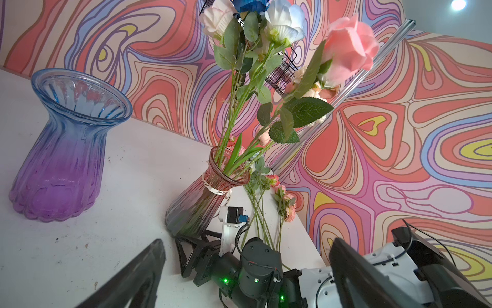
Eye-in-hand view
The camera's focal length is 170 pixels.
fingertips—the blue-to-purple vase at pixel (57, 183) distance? 321mm.
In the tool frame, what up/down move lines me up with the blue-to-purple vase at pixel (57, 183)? Down by 65mm.
